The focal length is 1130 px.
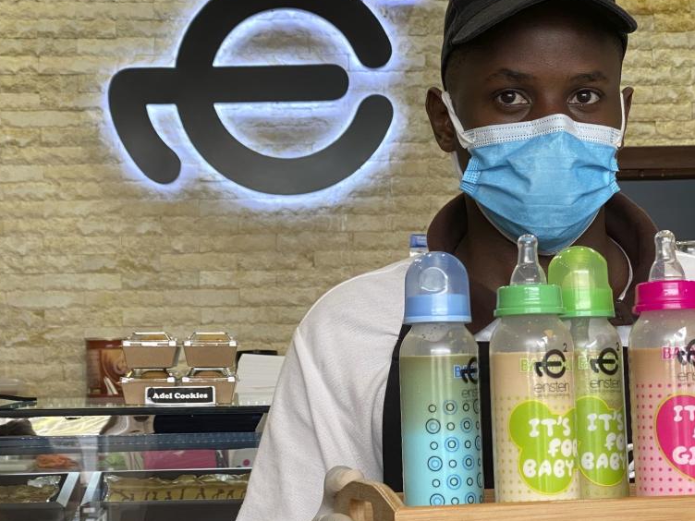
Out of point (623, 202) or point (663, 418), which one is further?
point (623, 202)

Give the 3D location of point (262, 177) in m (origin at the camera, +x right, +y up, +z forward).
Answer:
(-0.41, 0.39, 5.40)

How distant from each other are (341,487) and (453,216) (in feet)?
1.52

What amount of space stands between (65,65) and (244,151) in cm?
95

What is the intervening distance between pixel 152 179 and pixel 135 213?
18 cm

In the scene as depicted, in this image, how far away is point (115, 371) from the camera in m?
5.22

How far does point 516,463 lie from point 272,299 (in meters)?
4.47

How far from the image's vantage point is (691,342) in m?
0.96

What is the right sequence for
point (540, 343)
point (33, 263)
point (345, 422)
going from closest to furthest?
point (540, 343), point (345, 422), point (33, 263)

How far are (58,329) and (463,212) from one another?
4.30 meters

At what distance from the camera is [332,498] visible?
988 mm

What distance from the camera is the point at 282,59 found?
5.44m

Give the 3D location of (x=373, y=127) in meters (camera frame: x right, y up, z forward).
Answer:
(0.13, 0.64, 5.42)

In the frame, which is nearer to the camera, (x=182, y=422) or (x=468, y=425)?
(x=468, y=425)

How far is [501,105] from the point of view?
4.02 feet

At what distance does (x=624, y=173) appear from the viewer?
215 inches

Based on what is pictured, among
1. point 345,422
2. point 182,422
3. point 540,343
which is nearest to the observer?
point 540,343

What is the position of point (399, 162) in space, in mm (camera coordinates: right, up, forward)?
(251, 472, 5416)

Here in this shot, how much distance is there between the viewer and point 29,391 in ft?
17.3

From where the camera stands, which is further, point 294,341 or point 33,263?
point 33,263

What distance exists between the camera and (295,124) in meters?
5.43

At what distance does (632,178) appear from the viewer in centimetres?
551

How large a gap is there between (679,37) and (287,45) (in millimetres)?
1887
